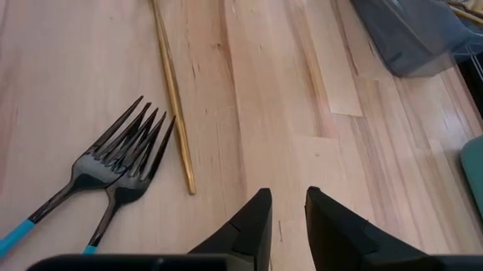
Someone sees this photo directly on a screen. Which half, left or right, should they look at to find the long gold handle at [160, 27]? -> Left
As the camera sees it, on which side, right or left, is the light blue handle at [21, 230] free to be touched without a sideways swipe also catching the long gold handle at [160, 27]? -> Left
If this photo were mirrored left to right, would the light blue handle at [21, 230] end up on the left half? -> No
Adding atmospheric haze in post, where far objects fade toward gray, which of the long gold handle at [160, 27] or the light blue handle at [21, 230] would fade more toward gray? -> The long gold handle
